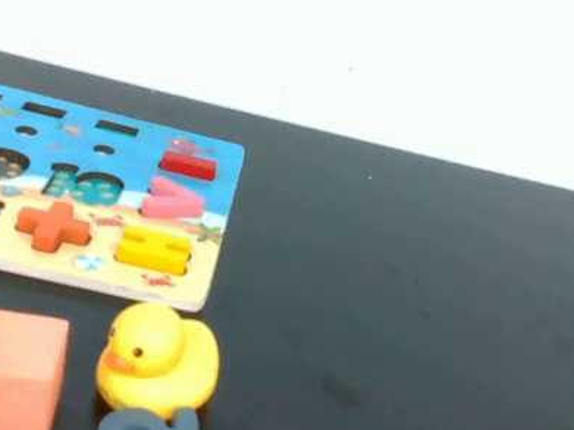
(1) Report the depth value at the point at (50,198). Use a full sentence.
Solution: The point at (50,198) is at a depth of 41.3 cm.
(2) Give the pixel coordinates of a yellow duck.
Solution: (156,360)
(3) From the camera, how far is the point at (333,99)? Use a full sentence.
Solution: The distance between the lens and the point at (333,99) is 57.7 cm.
